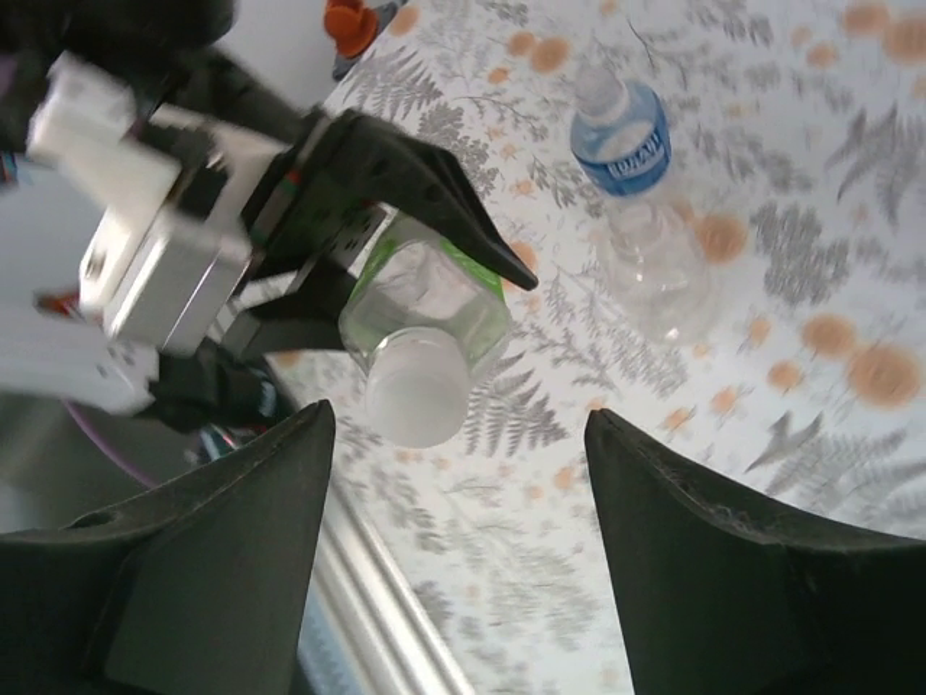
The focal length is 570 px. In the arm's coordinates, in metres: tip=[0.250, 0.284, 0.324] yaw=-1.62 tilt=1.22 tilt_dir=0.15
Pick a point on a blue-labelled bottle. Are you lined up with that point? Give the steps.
Blue-labelled bottle: pixel (622, 138)
Where the gripper would land if lowered straight down: (668, 486)
Gap right in the picture ≈ 0.015 m (measured in the arm's xy plane; from this camera angle, the point appears left of the landing spot)
Gap up in the picture ≈ 0.207 m
Picture right, in the arm's axes = (cos(yaw), sin(yaw)) = (cos(-1.62), sin(-1.62)) = (-0.049, -0.999)
Picture up, in the arm's axes = (-sin(yaw), cos(yaw)) = (0.999, -0.049)
Move = gap right · picture right + gap up · picture up = 0.015 · (-0.049, -0.999) + 0.207 · (0.999, -0.049) = (0.206, -0.025) m
New position = tip + move = (0.250, 0.284) + (0.206, -0.025) = (0.456, 0.259) m
Length of the move = √(0.206² + (-0.025)²) = 0.208 m
Lined up (within 0.02 m)? 0.208 ≥ 0.02, so no
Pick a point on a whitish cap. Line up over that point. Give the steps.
Whitish cap: pixel (417, 385)
Where the gripper would land if lowered straight down: (668, 486)
Gap right in the picture ≈ -0.020 m
Gap up in the picture ≈ 0.013 m
Picture right, in the arm's axes = (cos(yaw), sin(yaw)) = (cos(-1.62), sin(-1.62)) = (-0.049, -0.999)
Picture up, in the arm's axes = (-sin(yaw), cos(yaw)) = (0.999, -0.049)
Move = gap right · picture right + gap up · picture up = -0.020 · (-0.049, -0.999) + 0.013 · (0.999, -0.049) = (0.014, 0.019) m
New position = tip + move = (0.250, 0.284) + (0.014, 0.019) = (0.264, 0.303) m
Length of the move = √(0.014² + 0.019²) = 0.024 m
Lined up to begin with (within 0.02 m)? 0.024 ≥ 0.02, so no
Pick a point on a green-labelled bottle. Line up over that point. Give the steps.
Green-labelled bottle: pixel (428, 307)
Where the gripper would land if lowered straight down: (668, 486)
Gap right in the picture ≈ -0.032 m
Gap up in the picture ≈ 0.049 m
Picture right, in the arm's axes = (cos(yaw), sin(yaw)) = (cos(-1.62), sin(-1.62)) = (-0.049, -0.999)
Picture up, in the arm's axes = (-sin(yaw), cos(yaw)) = (0.999, -0.049)
Move = gap right · picture right + gap up · picture up = -0.032 · (-0.049, -0.999) + 0.049 · (0.999, -0.049) = (0.051, 0.030) m
New position = tip + move = (0.250, 0.284) + (0.051, 0.030) = (0.301, 0.314) m
Length of the move = √(0.051² + 0.030²) = 0.059 m
Lined up to begin with (within 0.02 m)? 0.059 ≥ 0.02, so no
